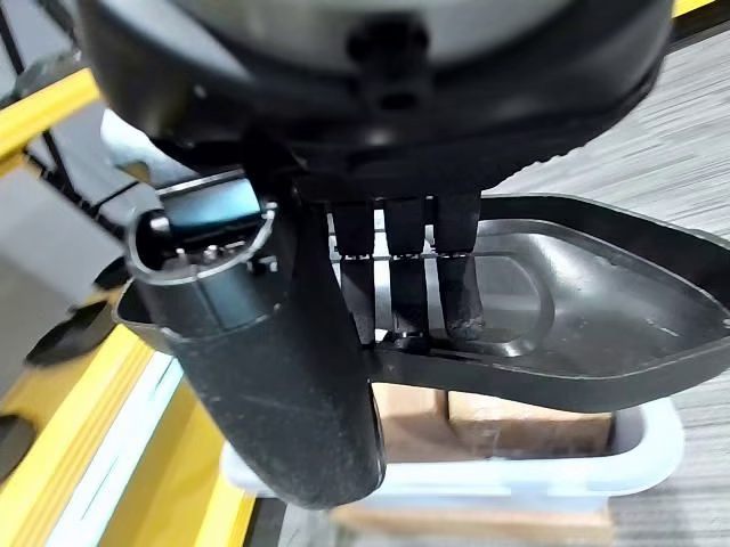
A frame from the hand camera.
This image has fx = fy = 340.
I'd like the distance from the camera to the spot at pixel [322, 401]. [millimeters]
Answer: 72 millimeters
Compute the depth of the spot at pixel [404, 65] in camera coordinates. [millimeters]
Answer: 47 millimeters
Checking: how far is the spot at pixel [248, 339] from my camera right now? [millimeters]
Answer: 61 millimeters
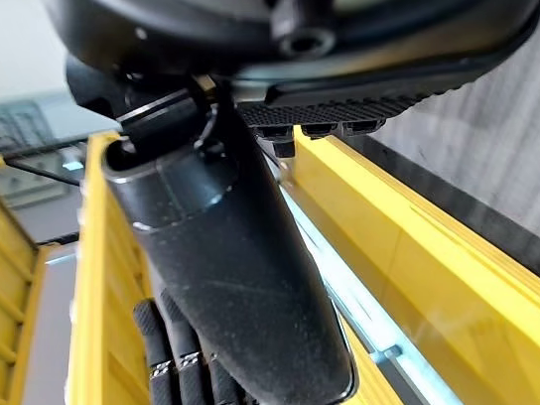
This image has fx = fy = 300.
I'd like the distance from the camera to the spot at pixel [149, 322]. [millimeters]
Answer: 208 millimeters
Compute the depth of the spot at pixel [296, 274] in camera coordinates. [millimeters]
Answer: 73 millimeters
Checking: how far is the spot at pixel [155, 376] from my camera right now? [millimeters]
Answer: 203 millimeters
